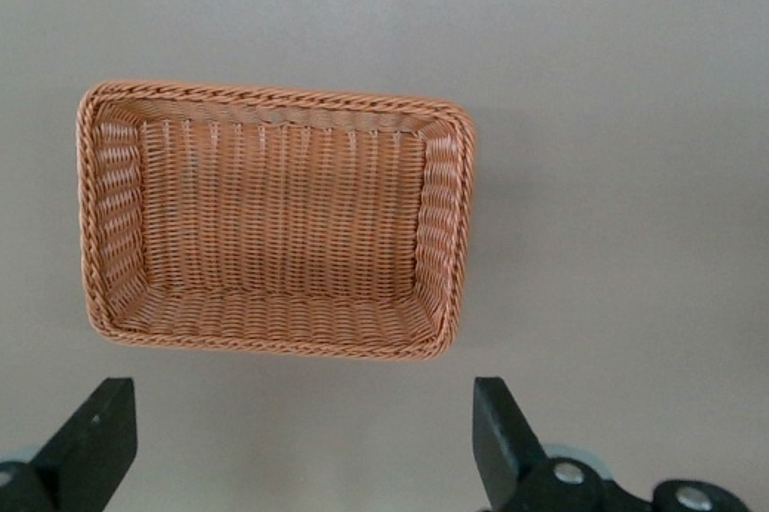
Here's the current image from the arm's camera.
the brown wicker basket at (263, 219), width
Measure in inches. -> About 9.5 in across.
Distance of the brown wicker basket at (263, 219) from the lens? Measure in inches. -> Somewhere near 22.4 in.
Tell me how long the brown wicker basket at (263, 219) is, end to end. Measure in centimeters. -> I'd put the brown wicker basket at (263, 219) at 34.3 cm.
